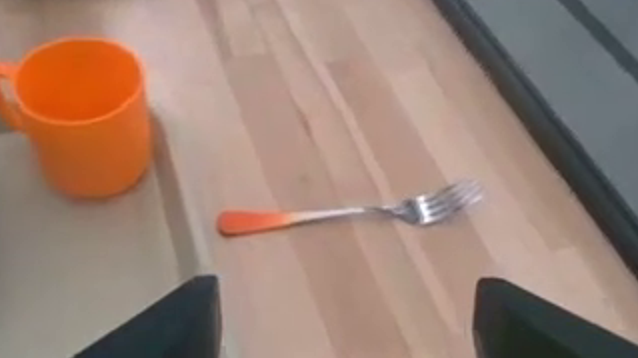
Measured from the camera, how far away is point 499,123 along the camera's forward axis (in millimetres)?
588

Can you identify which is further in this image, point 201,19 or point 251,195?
point 201,19

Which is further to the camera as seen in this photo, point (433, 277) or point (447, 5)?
point (447, 5)

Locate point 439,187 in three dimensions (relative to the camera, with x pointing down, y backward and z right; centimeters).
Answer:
(0.7, -53.0, 9.7)

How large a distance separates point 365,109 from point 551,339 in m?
0.505

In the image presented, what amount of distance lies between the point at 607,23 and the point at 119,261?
2.324 metres

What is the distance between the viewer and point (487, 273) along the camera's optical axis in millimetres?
482

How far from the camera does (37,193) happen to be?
472 mm

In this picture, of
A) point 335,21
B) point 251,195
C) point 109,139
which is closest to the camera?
point 109,139

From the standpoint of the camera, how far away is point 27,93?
1.418 feet

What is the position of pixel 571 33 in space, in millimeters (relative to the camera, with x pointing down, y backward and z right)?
(-504, -2287, 870)

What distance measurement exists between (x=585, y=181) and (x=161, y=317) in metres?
0.512

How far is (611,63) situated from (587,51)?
0.285 feet

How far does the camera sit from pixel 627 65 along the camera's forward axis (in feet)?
7.254

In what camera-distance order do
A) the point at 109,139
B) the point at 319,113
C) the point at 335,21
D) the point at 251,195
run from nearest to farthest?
the point at 109,139 → the point at 251,195 → the point at 319,113 → the point at 335,21

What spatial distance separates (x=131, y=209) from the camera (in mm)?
473

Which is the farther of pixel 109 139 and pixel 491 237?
pixel 491 237

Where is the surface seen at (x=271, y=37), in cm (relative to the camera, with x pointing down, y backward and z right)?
(-13.7, -62.7, -4.7)

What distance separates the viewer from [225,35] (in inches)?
24.47

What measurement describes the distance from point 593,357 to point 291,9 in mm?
617

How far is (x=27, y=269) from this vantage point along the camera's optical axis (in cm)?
43.0

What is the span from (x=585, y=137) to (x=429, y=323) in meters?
1.676

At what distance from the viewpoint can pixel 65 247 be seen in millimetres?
445
